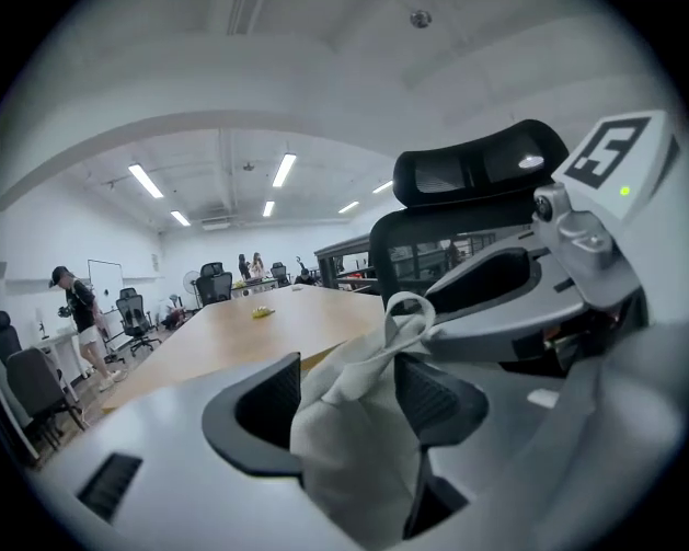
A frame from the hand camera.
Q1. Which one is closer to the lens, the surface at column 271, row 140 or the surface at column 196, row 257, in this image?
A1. surface at column 271, row 140

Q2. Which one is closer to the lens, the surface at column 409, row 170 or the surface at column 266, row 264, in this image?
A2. surface at column 409, row 170

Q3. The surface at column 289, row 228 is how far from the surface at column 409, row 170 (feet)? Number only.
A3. 21.2

